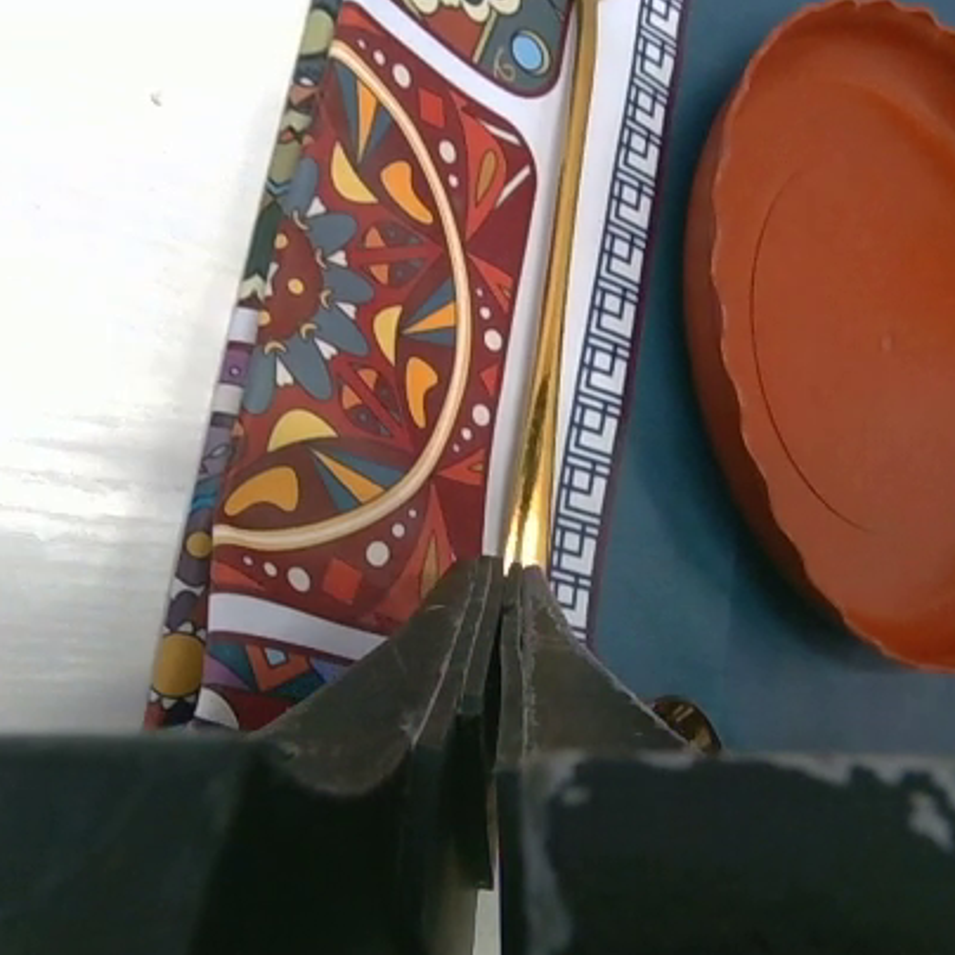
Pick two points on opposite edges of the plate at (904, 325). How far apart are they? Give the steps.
True span ≈ 17.5 cm
Edges: (857, 1), (948, 669)
Apparent span = √((948 − 857)² + (669 − 1)²) = 674 px
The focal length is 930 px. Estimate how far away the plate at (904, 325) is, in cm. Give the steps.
Depth = focal length × true span / apparent span = 930 × 17.5 / 674 = 24.1 cm
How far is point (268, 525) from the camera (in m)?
0.149
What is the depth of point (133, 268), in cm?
14.9
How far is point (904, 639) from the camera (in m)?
0.235
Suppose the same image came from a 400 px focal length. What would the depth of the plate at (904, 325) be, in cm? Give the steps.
Depth = focal length × true span / apparent span = 400 × 17.5 / 674 = 10.4 cm
